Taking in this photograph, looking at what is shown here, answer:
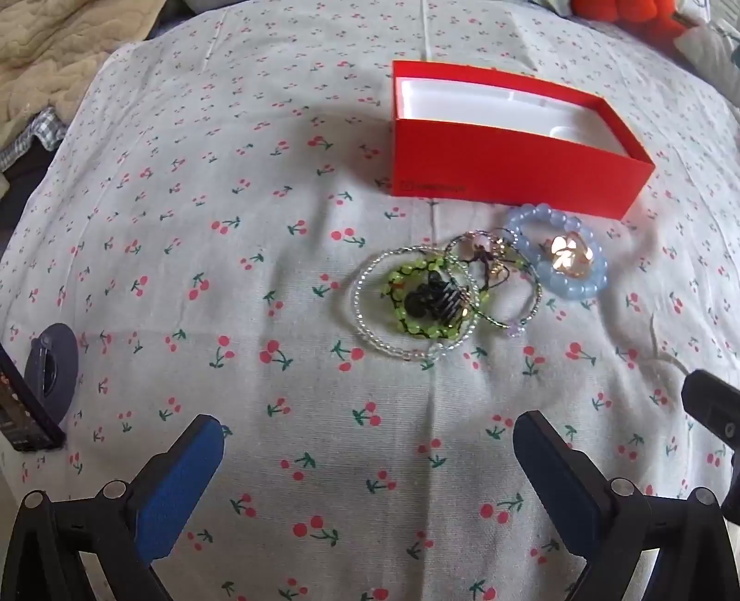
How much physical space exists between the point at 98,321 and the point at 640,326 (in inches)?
13.87

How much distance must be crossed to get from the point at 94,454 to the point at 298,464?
132 mm

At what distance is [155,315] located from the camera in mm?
174

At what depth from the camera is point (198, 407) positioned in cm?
14.8

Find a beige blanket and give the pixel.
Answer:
[50, 64]

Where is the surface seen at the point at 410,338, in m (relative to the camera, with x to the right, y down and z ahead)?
(0.019, 0.013, 0.163)

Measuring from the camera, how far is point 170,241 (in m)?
0.196

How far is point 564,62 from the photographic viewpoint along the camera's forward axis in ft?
1.011

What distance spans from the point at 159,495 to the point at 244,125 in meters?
0.281

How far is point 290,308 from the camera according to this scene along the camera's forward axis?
0.570 feet

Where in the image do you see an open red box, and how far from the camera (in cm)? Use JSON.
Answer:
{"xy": [503, 173], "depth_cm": 18.4}

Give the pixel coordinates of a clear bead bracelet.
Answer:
(365, 318)

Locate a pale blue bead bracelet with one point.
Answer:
[580,287]

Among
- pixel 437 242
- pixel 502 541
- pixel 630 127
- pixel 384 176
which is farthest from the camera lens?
pixel 630 127

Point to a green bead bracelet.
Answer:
(397, 304)

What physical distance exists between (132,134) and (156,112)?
4.3 centimetres

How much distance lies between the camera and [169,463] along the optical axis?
7.4 cm

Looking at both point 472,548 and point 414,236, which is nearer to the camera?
point 472,548

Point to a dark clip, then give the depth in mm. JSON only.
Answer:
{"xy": [440, 301], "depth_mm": 161}

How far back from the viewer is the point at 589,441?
12.8 cm

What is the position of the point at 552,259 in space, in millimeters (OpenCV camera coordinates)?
(112, -31, 186)

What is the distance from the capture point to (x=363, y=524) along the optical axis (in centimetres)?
12.2

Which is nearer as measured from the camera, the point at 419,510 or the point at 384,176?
the point at 419,510
